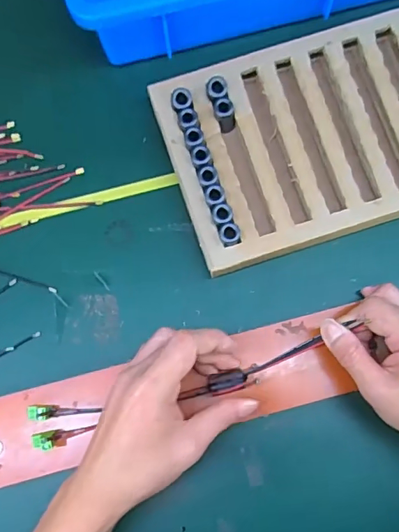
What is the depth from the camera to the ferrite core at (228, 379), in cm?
37.9
